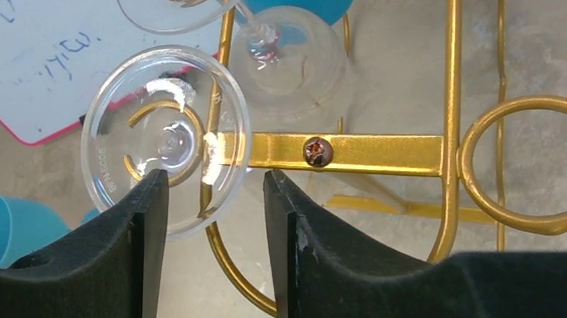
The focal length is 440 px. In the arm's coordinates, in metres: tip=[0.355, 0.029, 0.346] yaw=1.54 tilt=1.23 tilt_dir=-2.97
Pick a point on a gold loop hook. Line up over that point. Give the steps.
Gold loop hook: pixel (555, 224)
Where the gripper would land: (215, 176)
Error right in the image ≈ 0.092 m
Error up in the image ≈ -0.020 m
Image right, in the arm's axes = (cos(yaw), sin(yaw)) = (cos(1.54), sin(1.54)) = (0.031, 1.000)
Image up, in the arm's axes = (-sin(yaw), cos(yaw)) = (-1.000, 0.031)
Move = error right × image right + error up × image up = 0.092 × (0.031, 1.000) + (-0.020) × (-1.000, 0.031) = (0.023, 0.091) m
Target = tip + move = (0.355, 0.029) + (0.023, 0.091) = (0.378, 0.120) m
Length of the move = √(0.023² + 0.091²) = 0.094 m
Lined up to begin with (within 0.02 m)? 0.094 ≥ 0.02, so no
